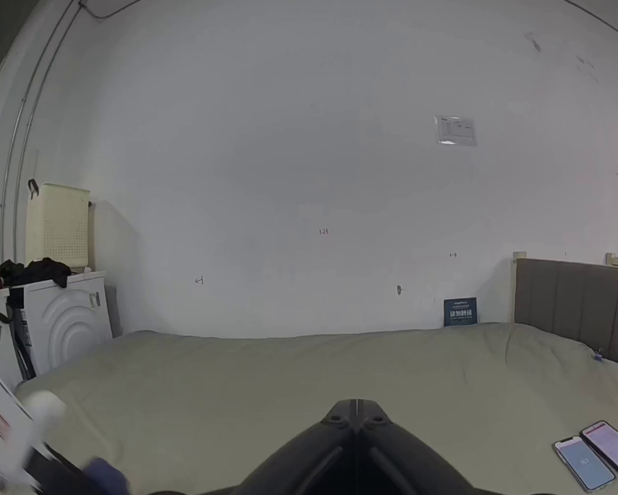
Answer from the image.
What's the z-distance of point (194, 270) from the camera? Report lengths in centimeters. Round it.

133 centimeters

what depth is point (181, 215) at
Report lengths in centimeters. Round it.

135 centimeters

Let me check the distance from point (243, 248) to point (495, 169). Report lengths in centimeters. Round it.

130 centimeters

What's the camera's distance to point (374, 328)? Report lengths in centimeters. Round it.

120 centimeters

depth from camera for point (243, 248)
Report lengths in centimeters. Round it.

129 centimeters

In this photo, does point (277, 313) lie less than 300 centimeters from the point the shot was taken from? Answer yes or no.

yes

